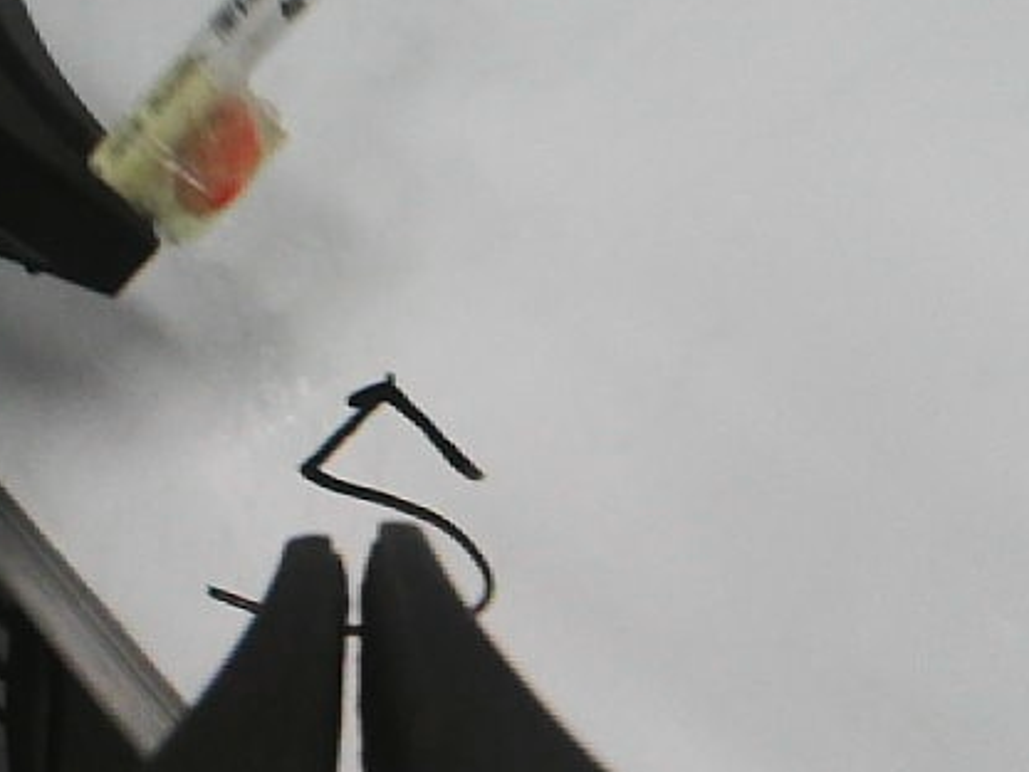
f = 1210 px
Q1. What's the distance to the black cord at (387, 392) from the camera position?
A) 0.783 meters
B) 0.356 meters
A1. B) 0.356 meters

